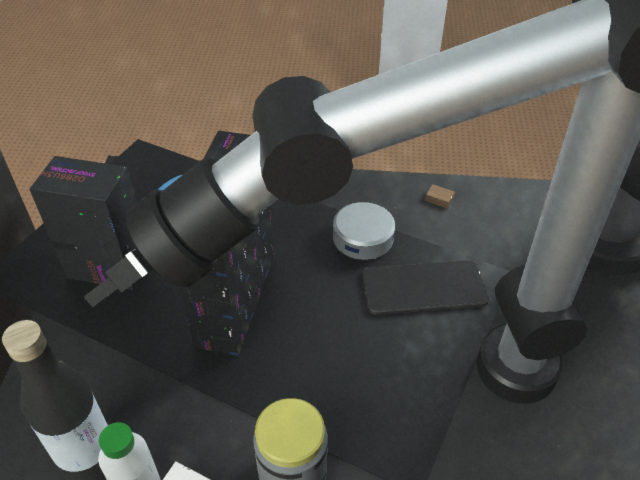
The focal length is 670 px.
Estimate the distance from the camera to the box seen at (85, 215). In cm, please.
Roughly 78.4 centimeters
Could you work out the distance between the block seen at (439, 196) and the bottle seen at (57, 403), in cm?
Roughly 60.3 centimeters
In the actual world, the can seen at (363, 230) is how far from the spot at pixel (369, 215), in cm?
Roughly 3.0 centimeters
Depth to the block seen at (439, 196), please. In cm, please.
Roughly 98.2 centimeters
